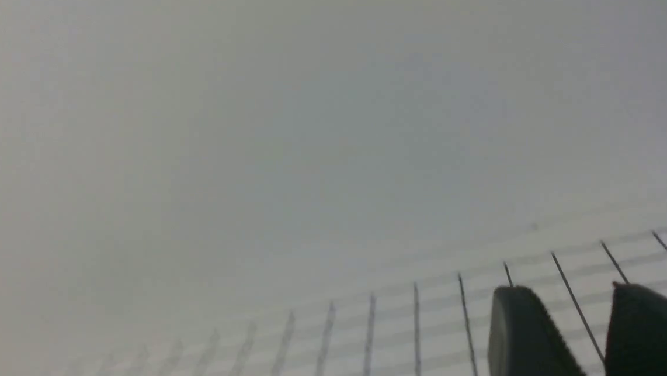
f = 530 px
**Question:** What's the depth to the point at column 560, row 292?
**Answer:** 466 millimeters

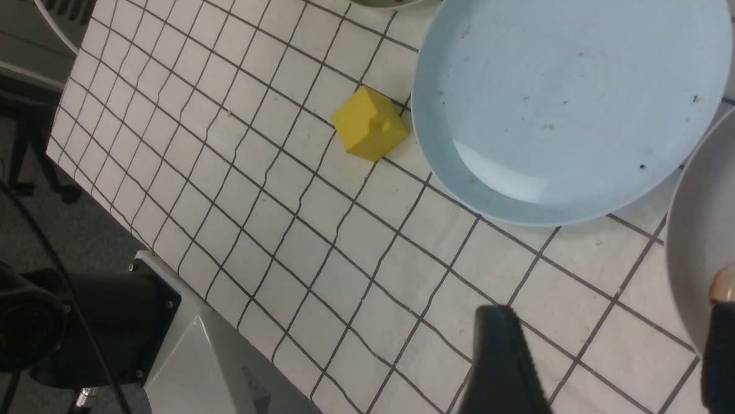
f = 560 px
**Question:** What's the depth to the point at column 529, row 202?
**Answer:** 339 millimeters

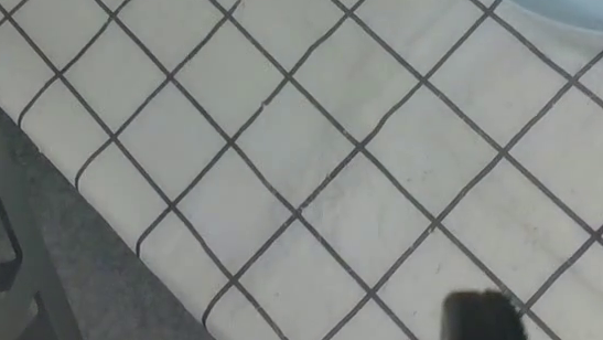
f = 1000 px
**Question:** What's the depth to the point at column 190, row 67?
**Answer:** 468 millimeters

